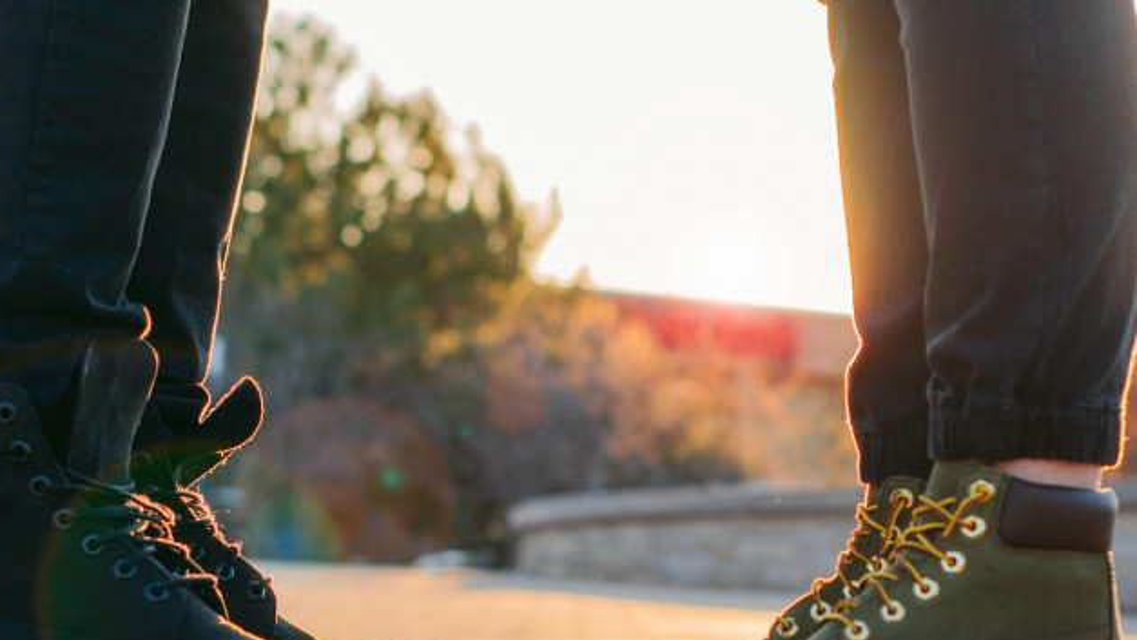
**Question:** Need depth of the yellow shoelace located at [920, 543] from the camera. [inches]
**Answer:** approximately 47.5 inches

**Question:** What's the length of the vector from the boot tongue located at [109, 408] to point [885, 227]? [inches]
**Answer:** approximately 19.1 inches

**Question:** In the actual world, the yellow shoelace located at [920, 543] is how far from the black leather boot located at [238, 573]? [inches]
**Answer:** approximately 16.0 inches

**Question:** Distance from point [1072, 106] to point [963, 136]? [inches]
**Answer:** approximately 2.4 inches

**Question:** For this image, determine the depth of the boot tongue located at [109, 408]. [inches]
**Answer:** approximately 46.9 inches

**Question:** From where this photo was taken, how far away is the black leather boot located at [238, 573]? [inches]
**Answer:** approximately 51.5 inches

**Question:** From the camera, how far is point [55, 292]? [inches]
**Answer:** approximately 46.3 inches

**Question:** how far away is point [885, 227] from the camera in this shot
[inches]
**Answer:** approximately 52.3 inches

